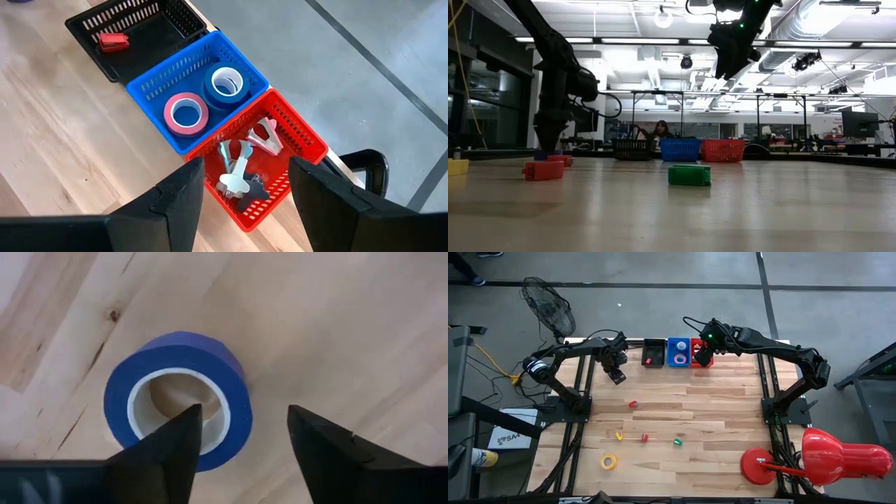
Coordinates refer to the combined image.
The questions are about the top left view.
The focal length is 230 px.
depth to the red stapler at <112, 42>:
326 mm.
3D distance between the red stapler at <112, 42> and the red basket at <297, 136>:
299 mm.
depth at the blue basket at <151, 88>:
310 mm.
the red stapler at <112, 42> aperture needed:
26 mm.
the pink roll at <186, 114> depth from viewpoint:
330 mm.
